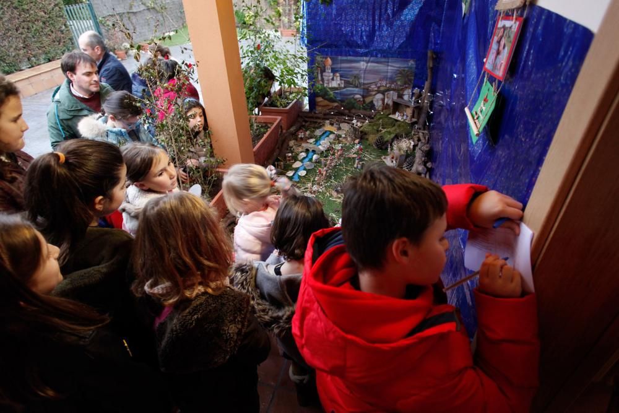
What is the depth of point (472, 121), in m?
1.712
